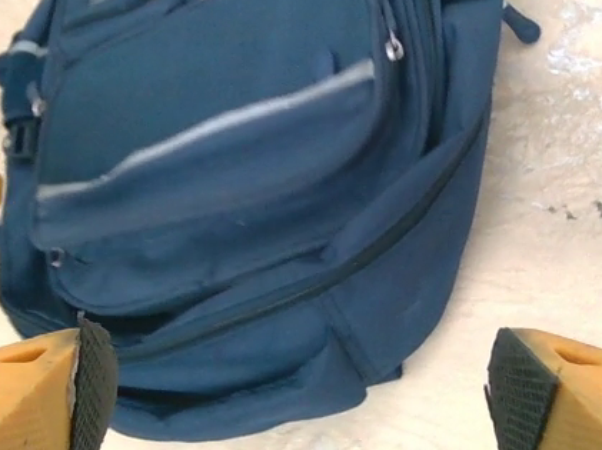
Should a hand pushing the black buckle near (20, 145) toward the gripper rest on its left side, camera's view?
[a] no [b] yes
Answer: [b] yes
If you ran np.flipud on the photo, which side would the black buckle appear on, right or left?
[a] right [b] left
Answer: [b] left
